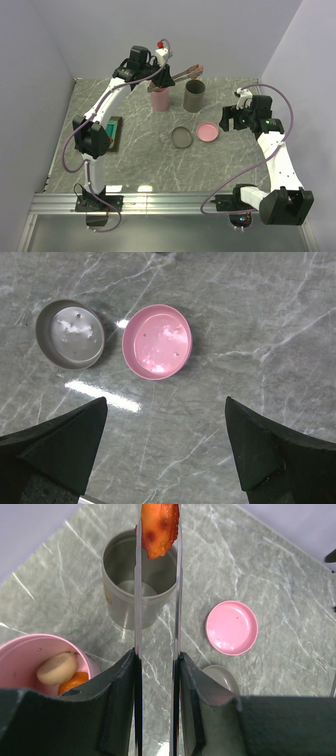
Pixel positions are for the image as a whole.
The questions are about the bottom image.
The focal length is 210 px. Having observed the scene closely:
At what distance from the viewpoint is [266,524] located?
561 millimetres

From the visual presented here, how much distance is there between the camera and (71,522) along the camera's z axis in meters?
0.428

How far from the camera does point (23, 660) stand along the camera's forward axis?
0.264 m

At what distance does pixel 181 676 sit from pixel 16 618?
14.36 inches

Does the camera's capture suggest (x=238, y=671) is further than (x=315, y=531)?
No

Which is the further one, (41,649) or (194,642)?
(194,642)

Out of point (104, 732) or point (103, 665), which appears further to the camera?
point (103, 665)

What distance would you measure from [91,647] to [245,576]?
38.8 centimetres

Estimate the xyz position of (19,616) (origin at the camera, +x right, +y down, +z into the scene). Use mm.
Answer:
(-263, -26, 361)

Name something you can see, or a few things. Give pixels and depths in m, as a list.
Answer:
- grey cup (127, 606): 0.288 m

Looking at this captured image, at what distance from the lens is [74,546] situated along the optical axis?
0.416 meters

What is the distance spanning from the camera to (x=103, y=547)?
16.97 inches

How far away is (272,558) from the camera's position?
21.04 inches

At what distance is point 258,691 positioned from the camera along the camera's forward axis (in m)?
0.431

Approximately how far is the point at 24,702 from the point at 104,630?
0.366 metres

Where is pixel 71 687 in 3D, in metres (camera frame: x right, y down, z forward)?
(-0.150, 0.087, 0.318)

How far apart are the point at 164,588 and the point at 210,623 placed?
0.129 metres

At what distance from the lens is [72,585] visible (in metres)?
0.396
